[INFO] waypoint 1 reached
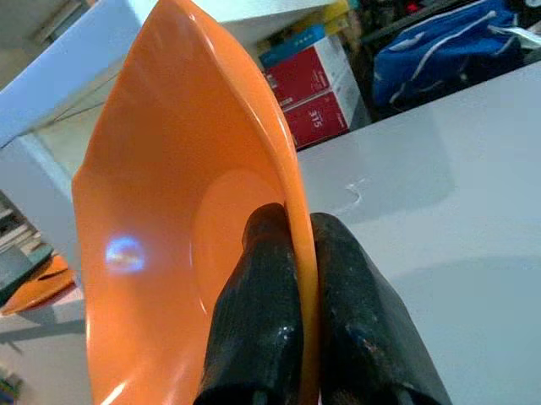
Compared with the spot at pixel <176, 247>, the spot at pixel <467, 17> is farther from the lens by 0.50 m.
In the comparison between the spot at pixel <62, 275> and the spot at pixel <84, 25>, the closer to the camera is the spot at pixel <84, 25>.
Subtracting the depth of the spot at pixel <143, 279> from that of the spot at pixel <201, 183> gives -0.04 m.
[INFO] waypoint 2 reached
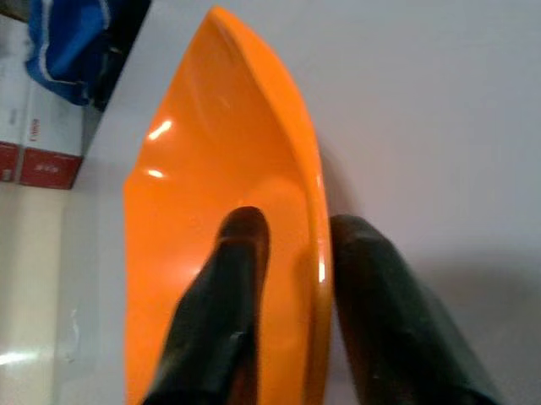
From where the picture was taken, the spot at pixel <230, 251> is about 0.07 m away.
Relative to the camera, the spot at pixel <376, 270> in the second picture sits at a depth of 0.07 m.
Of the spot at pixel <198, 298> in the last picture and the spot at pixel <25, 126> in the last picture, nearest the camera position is the spot at pixel <198, 298> in the last picture.
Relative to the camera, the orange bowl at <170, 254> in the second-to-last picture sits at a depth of 0.20 m.
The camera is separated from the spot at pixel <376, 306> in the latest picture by 0.06 m.
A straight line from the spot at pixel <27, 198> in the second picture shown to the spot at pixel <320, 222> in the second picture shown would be 0.90 m long.
